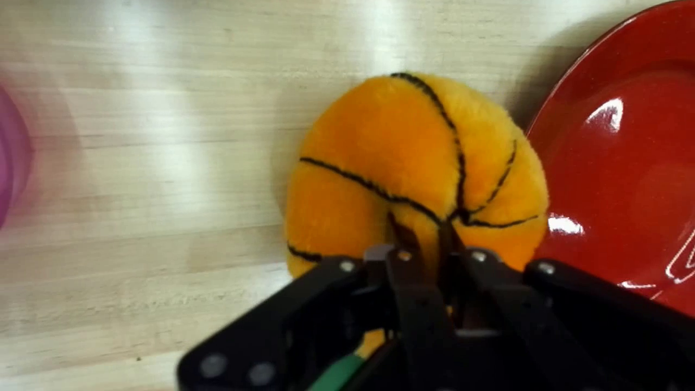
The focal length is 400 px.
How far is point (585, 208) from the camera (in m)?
0.29
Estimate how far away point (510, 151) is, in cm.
15.8
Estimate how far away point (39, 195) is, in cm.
21.0
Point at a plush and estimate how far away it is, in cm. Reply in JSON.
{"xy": [418, 155], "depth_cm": 15.1}
